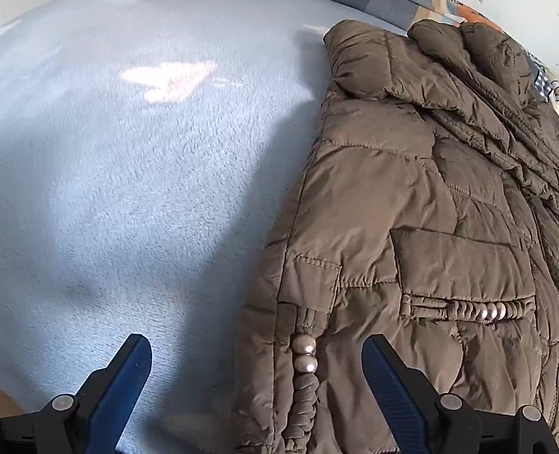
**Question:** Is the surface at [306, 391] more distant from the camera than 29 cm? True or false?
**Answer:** false

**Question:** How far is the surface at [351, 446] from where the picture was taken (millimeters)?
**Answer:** 124

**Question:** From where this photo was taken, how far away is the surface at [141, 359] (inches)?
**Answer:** 4

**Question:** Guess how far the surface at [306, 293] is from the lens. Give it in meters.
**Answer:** 0.15

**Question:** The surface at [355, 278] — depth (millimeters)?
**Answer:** 155

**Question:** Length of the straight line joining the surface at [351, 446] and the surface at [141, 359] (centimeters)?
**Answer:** 11

